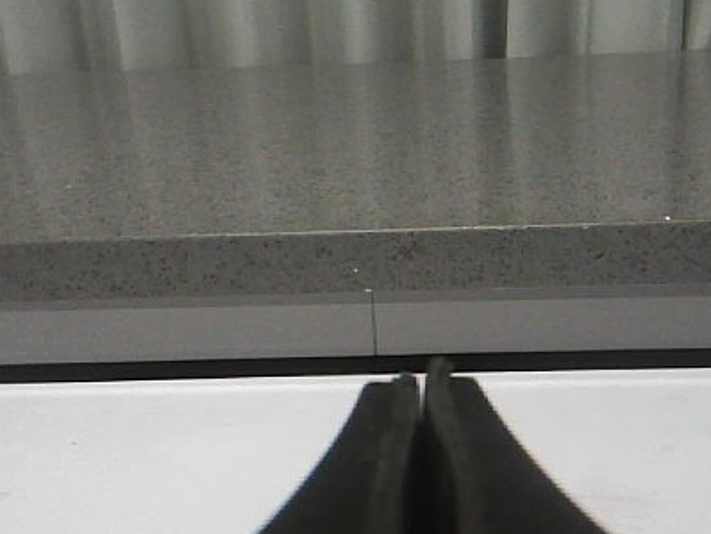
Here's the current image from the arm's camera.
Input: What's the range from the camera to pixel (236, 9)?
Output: 110 centimetres
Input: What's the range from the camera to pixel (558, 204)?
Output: 54 centimetres
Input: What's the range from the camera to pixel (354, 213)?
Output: 55 centimetres
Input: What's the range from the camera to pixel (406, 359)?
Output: 56 centimetres
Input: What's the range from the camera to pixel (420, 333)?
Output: 55 centimetres
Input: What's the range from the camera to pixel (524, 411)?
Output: 50 centimetres
